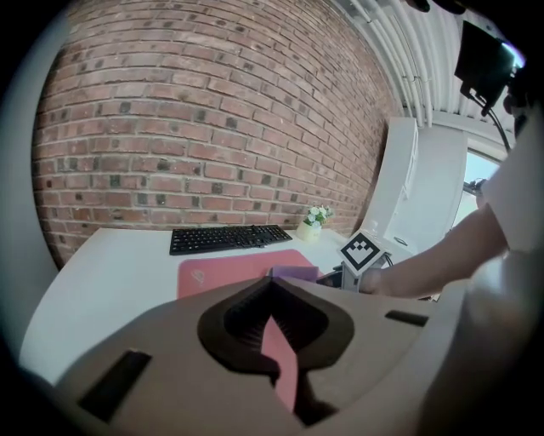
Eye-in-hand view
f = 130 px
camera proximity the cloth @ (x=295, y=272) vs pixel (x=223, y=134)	cloth @ (x=295, y=272)
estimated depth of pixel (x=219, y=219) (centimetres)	49.4
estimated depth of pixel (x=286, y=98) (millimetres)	417
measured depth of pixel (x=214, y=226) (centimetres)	49.3
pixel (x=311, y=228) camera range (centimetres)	58.2
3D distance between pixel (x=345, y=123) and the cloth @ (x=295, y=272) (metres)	0.882
